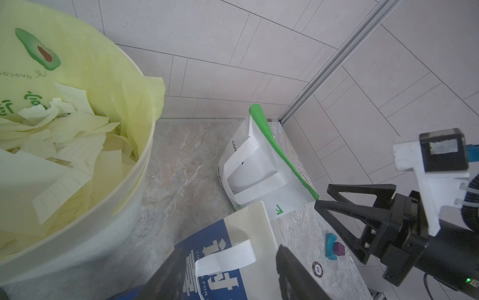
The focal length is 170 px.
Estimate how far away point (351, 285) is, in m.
0.54
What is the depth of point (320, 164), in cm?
70.1
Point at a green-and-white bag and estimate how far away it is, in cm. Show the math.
Pixel: (258, 174)
Opposite edges: (233, 135), (284, 213)
Size in the image = sqrt((284 - 233)^2 + (213 - 135)^2) = 93 px
Real size: about 18.7 cm
Depth = focal length * real size / size in the image = 170 * 18.7 / 93 = 34.2 cm
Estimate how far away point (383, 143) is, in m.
0.53
